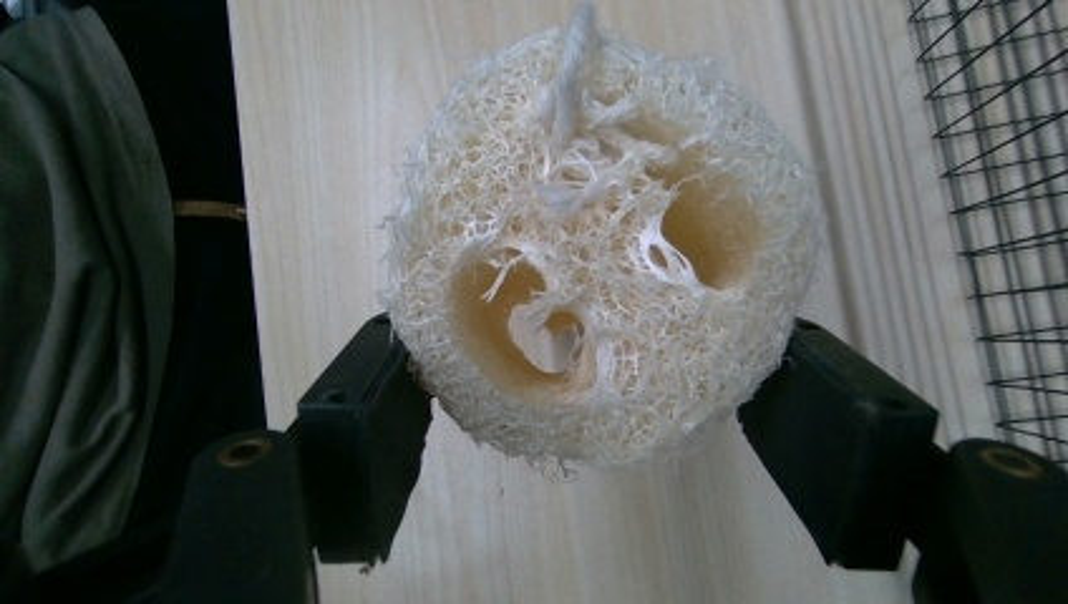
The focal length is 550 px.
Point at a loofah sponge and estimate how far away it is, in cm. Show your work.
Pixel: (605, 245)
Edge pixels: (529, 458), (662, 59)
Apparent span = sqrt((662 - 529)^2 + (458 - 59)^2) = 421 px
Real span ≈ 5.8 cm
Distance = focal length * real span / apparent span = 550 * 5.8 / 421 = 7.6 cm
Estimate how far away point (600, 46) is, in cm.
7.3
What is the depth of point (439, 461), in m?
0.193
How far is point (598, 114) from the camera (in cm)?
7.2
